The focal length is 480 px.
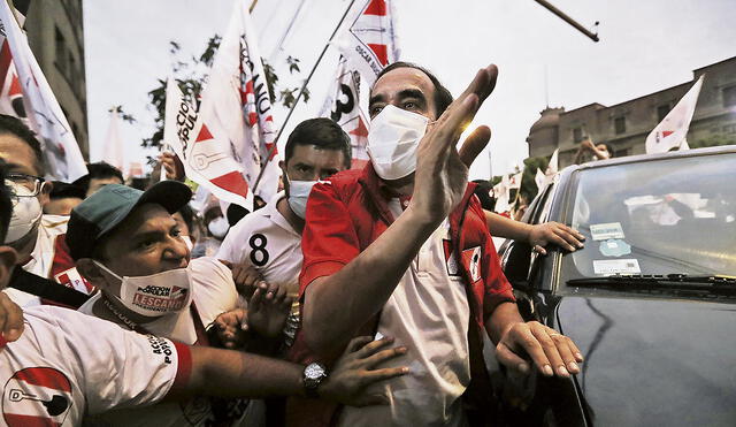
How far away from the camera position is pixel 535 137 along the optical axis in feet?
163

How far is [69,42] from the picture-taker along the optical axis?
1748cm

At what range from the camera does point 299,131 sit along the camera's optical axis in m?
2.51

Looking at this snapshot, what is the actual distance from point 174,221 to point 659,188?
1916 mm

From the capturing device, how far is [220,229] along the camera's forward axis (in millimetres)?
4805

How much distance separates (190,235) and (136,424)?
2.35m

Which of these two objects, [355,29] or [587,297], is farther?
[355,29]

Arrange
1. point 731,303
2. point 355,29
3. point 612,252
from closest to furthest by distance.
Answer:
point 731,303, point 612,252, point 355,29

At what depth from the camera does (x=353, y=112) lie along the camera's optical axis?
412 cm

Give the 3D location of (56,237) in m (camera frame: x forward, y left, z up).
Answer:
(2.52, 1.63, -0.13)

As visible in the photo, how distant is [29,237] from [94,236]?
18cm

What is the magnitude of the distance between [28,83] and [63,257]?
111cm

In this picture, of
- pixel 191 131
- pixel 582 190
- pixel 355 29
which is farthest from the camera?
pixel 355 29

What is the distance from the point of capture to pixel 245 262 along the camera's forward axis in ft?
7.50

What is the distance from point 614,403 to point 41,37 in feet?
55.6

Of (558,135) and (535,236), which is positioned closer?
(535,236)

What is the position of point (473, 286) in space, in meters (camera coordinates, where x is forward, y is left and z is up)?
(1.40, -0.31, -0.21)

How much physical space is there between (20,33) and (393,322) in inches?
114

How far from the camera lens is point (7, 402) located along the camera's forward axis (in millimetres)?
1025

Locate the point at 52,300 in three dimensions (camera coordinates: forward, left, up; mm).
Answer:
(1822, 1196, -331)

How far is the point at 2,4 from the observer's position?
2.60 meters

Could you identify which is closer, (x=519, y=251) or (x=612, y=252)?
(x=612, y=252)

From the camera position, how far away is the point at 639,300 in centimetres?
145
